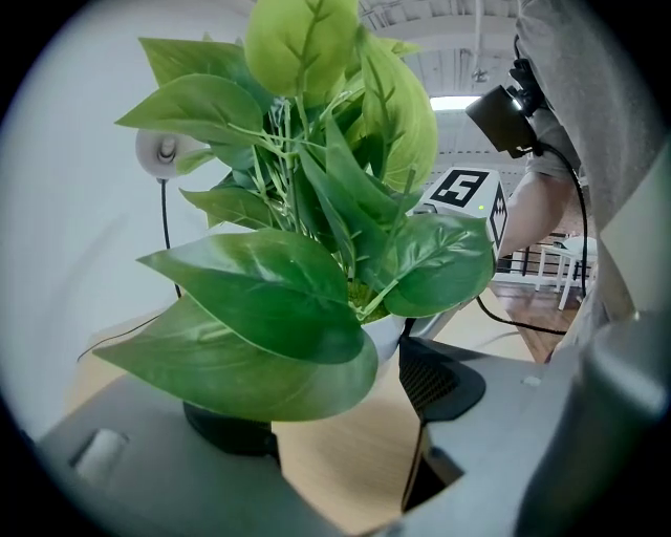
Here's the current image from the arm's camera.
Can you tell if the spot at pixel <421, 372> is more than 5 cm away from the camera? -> yes
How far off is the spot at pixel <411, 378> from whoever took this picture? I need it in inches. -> 4.0 in
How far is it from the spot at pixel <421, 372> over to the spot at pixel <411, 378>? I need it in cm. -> 1.7 cm
